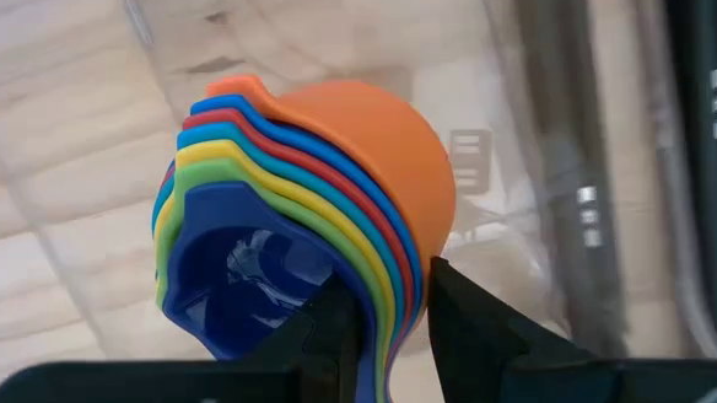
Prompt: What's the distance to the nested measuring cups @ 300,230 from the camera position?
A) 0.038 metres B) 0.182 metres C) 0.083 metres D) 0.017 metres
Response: C) 0.083 metres

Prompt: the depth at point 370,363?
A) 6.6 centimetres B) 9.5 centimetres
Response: B) 9.5 centimetres

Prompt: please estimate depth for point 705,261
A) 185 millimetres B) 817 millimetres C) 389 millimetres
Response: A) 185 millimetres

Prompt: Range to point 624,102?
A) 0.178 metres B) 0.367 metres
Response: A) 0.178 metres

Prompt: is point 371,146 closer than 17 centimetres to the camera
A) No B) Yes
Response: B) Yes

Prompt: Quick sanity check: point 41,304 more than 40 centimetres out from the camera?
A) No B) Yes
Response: A) No

